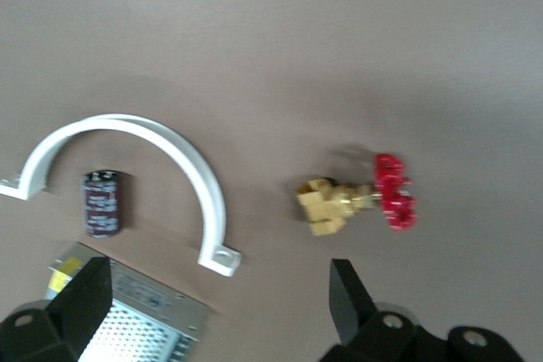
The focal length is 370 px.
**If the arm reached for the image centre instead of the clamp near (189, 159), which way would it be off from the clamp near (189, 159), left or right?**
right

**If this shot were displayed mirrored, like a selfie preview, is the capacitor near (102, 204) on the right or left of the valve near (355, 204)?**
right

**Suppose the capacitor near (102, 204) slid a tiny bit right within the picture. Would its on-screen distance from the clamp near (189, 159) grow?**
no

